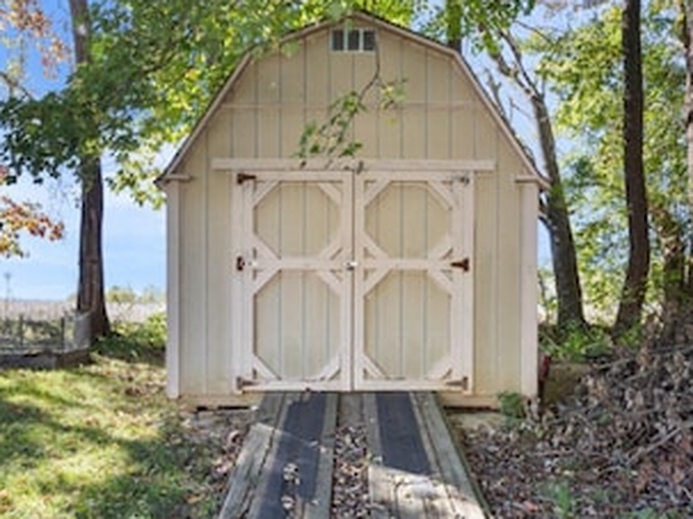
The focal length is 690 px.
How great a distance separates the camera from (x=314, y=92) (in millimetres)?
6344

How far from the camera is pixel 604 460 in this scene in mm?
4521

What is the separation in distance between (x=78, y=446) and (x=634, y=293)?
6.21 metres

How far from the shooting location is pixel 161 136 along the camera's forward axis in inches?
383

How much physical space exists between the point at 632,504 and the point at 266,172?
13.1ft

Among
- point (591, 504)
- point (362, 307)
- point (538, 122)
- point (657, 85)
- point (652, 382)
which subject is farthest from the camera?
point (538, 122)

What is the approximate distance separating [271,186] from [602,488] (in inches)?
146

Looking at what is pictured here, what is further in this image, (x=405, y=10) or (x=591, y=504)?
(x=405, y=10)

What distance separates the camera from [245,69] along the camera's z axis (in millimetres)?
6322

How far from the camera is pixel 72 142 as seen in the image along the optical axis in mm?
6067

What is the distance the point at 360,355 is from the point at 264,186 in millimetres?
1736

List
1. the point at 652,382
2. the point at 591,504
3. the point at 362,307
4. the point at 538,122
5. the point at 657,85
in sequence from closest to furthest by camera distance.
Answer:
1. the point at 591,504
2. the point at 652,382
3. the point at 362,307
4. the point at 657,85
5. the point at 538,122

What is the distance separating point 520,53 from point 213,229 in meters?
9.30

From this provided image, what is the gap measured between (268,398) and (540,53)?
907cm

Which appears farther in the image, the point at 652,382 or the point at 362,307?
the point at 362,307

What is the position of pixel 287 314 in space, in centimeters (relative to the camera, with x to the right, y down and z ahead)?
(-54, 52, 622)

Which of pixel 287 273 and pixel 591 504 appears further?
pixel 287 273

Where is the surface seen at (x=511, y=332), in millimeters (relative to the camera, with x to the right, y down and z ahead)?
(1502, 688, 6222)

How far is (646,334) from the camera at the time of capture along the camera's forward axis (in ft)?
18.6

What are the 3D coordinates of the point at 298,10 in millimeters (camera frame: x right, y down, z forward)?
(-446, -2290, 6777)

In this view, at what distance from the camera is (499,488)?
4.37 metres

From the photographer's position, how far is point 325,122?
6.23 meters

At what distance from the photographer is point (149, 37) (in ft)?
19.7
